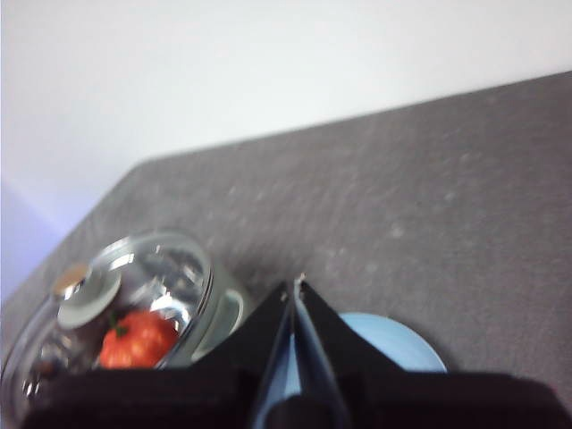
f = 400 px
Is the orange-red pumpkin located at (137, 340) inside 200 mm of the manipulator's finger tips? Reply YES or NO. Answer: NO
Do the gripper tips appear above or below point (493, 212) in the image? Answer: below
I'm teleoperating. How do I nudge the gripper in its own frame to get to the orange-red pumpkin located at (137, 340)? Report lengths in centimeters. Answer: left 15.9 cm, down 19.9 cm, forward 22.5 cm
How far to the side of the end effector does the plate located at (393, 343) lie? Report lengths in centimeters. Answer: right 10.1 cm
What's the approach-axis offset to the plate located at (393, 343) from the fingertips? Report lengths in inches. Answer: ~8.4 in
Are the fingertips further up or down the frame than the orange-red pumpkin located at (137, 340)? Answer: up
